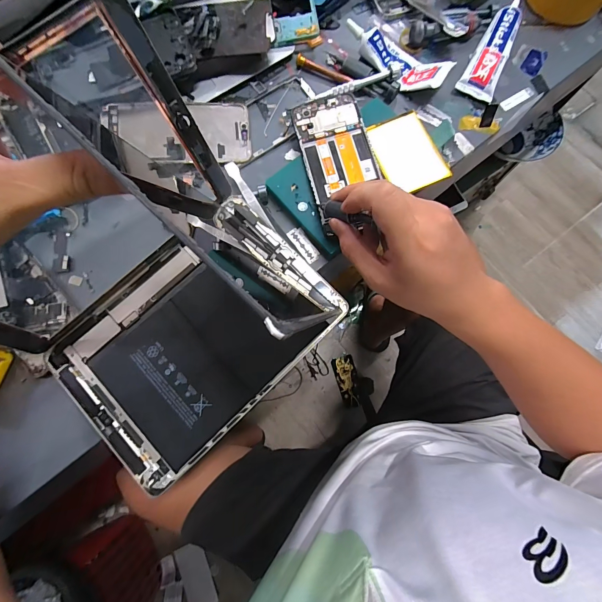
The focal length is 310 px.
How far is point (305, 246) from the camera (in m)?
0.331
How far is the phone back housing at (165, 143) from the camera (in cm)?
34.4
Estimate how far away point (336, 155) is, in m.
0.324
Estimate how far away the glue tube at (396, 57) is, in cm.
36.3
